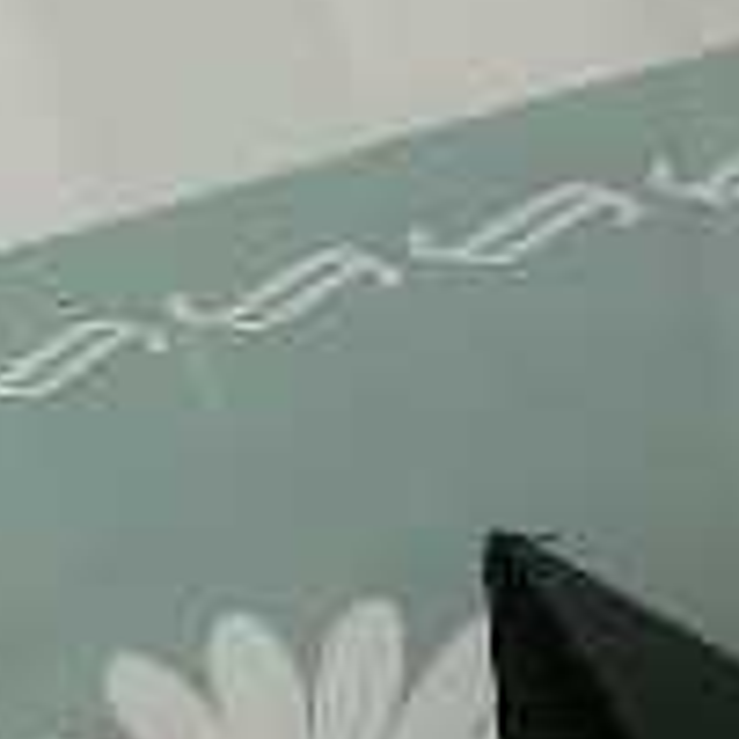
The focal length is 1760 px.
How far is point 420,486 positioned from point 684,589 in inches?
1.91

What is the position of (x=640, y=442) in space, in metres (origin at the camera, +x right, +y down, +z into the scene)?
(0.041, 0.011, 0.272)

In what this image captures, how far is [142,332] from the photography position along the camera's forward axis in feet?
0.825

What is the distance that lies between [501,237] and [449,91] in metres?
0.024

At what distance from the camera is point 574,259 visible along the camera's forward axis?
255 millimetres

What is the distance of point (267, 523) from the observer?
271mm

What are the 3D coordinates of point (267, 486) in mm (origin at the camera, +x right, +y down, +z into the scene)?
(-16, 18, 268)

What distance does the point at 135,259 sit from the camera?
0.246 metres

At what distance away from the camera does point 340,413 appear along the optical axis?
0.861ft

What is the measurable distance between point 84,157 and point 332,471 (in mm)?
63

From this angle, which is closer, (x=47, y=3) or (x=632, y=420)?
(x=47, y=3)

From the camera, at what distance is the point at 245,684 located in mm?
286

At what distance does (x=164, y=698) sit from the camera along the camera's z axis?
286 millimetres

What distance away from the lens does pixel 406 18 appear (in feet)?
0.764

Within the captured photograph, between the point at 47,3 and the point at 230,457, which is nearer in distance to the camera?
the point at 47,3

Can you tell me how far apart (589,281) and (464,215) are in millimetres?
22

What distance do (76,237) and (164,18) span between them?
0.113 feet

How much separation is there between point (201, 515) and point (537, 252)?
2.56 inches

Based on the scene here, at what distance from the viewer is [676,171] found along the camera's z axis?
25.0 cm

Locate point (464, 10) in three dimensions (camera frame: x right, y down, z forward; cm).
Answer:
(1.3, -4.8, 23.3)
